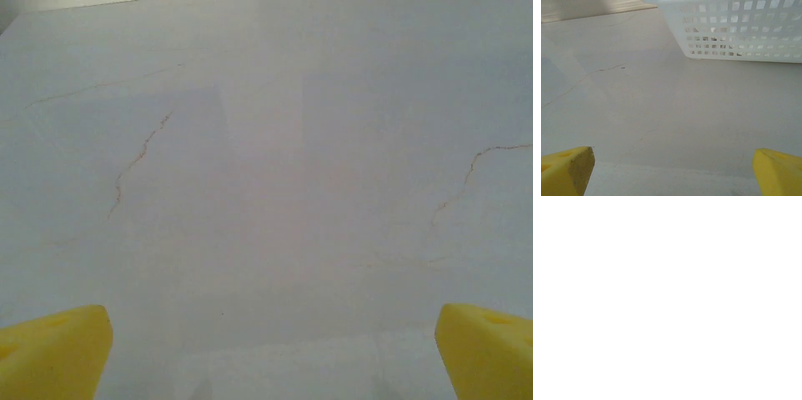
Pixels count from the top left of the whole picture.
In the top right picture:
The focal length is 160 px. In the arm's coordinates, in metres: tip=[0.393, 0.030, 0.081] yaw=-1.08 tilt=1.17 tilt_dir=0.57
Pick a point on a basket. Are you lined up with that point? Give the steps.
Basket: at (736, 39)
Where the gripper would land, going straight down: (685, 182)
Gap right in the picture ≈ 0.070 m
Gap up in the picture ≈ 0.133 m
Picture right, in the arm's axes = (cos(yaw), sin(yaw)) = (cos(-1.08), sin(-1.08)) = (0.471, -0.882)
Picture up, in the arm's axes = (-sin(yaw), cos(yaw)) = (0.882, 0.471)
Move = gap right * picture right + gap up * picture up = 0.070 * (0.471, -0.882) + 0.133 * (0.882, 0.471) = (0.150, 0.001) m
New position = tip + move = (0.393, 0.030) + (0.150, 0.001) = (0.543, 0.031) m
Distance to move = sqrt(0.150^2 + 0.001^2) = 0.150 m
Lined up (within 0.02 m)? 0.150 >= 0.02, so no
